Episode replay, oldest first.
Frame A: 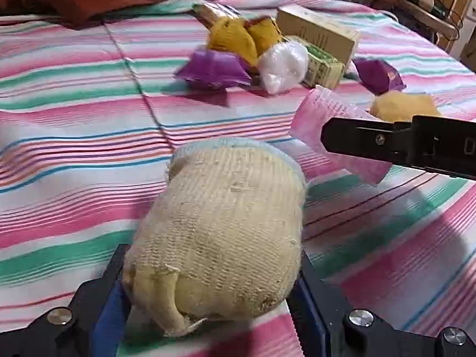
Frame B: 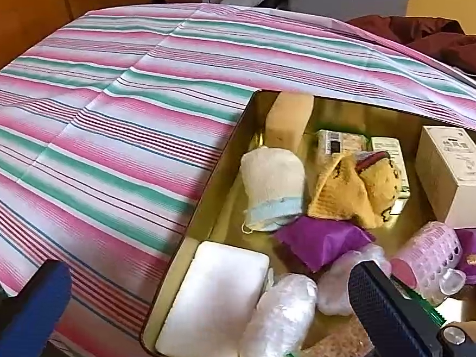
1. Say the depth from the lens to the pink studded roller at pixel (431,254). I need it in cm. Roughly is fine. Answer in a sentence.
Its depth is about 21 cm.
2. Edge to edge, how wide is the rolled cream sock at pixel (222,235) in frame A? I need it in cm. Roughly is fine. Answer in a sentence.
That'd be about 5 cm.
